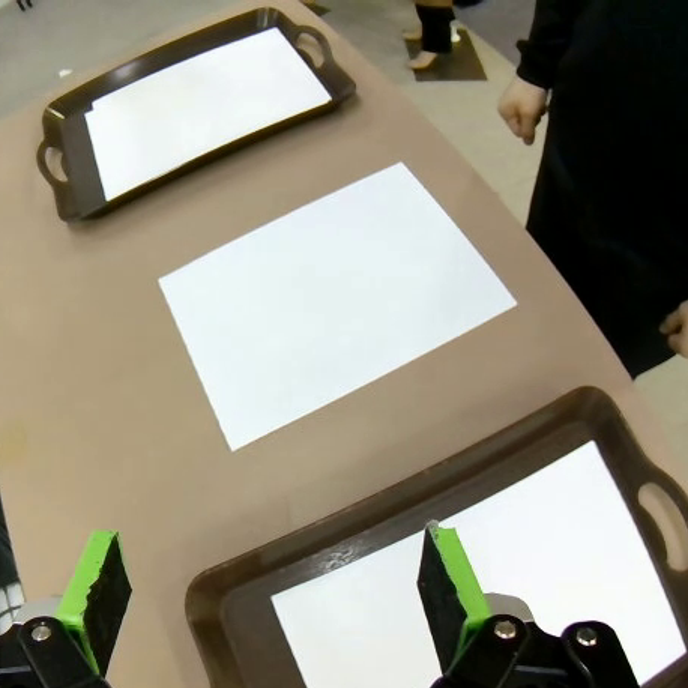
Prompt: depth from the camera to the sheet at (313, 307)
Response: ~50.8 cm

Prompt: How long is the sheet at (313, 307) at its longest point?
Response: ~29.5 cm

